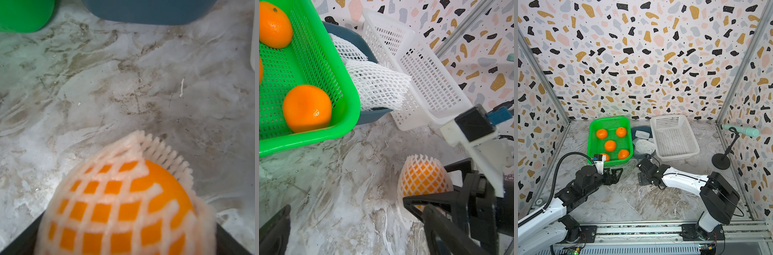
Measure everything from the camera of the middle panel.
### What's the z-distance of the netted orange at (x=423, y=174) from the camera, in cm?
The camera is 22.5 centimeters from the netted orange at (x=423, y=174).

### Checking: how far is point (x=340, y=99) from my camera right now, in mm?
Close to 210 millimeters.

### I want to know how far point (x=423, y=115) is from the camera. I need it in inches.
It's about 12.2 inches away.

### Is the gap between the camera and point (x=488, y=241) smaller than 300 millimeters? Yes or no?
Yes

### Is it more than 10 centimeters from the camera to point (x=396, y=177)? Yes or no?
Yes

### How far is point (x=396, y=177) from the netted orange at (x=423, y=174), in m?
Just about 0.097 meters.

